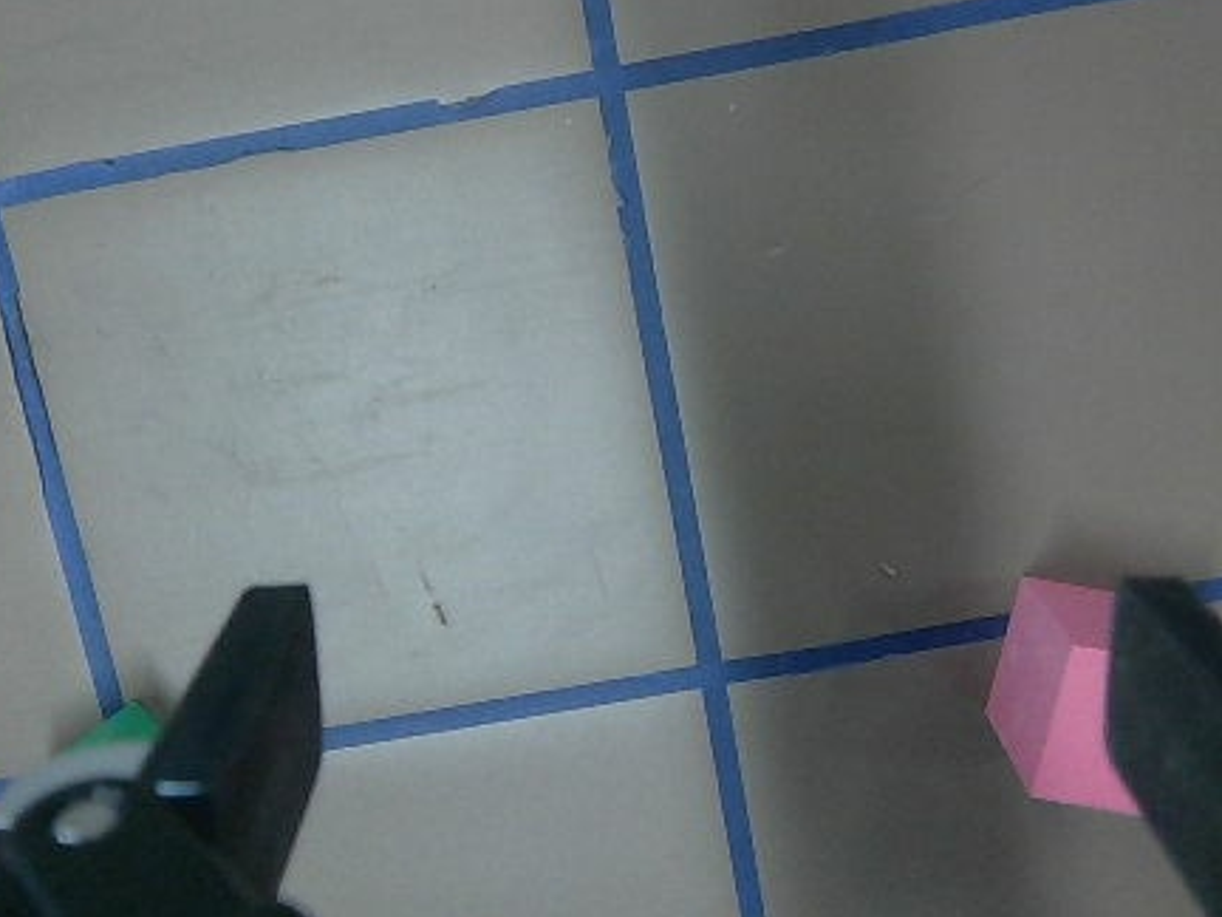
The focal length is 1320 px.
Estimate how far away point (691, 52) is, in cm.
47.7
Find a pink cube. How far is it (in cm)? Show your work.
Pixel: (1050, 691)
Edge pixels: (1042, 582), (1068, 801)
Size in pixels = √((1068 - 1042)² + (801 - 582)²) = 221 px
Actual size ≈ 7.9 cm
Depth = focal length · actual size / size in pixels = 1320 · 7.9 / 221 = 47.2 cm
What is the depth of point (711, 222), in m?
0.488
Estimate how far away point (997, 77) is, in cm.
47.8
